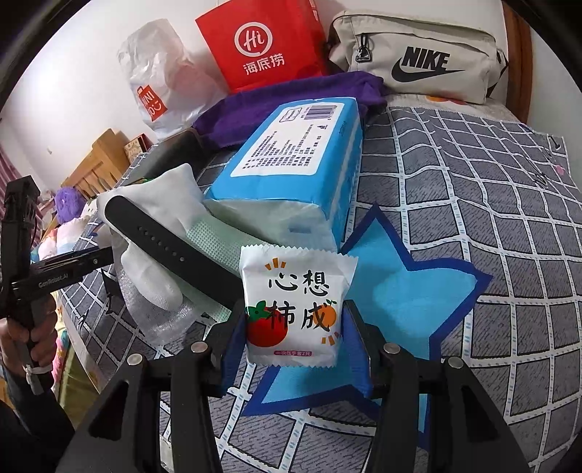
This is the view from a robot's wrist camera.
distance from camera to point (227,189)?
approximately 14.2 centimetres
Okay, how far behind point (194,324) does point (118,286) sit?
approximately 3.7 centimetres
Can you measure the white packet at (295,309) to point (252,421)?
approximately 7.8 centimetres
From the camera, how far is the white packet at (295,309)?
approximately 10.6 centimetres
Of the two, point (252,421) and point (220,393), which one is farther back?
point (252,421)
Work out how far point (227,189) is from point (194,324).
approximately 10.5 centimetres
